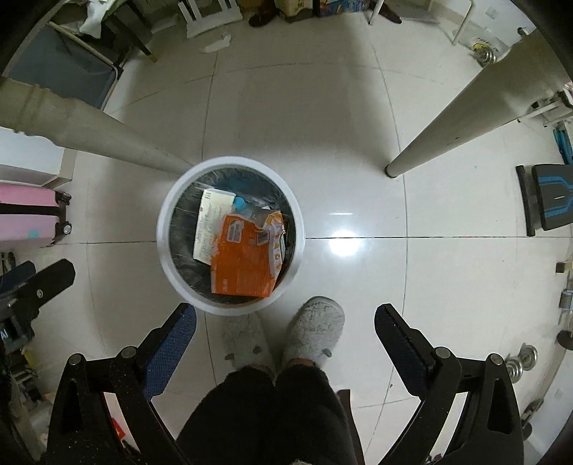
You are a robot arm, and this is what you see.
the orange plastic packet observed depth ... 309 mm
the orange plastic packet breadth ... 97 mm
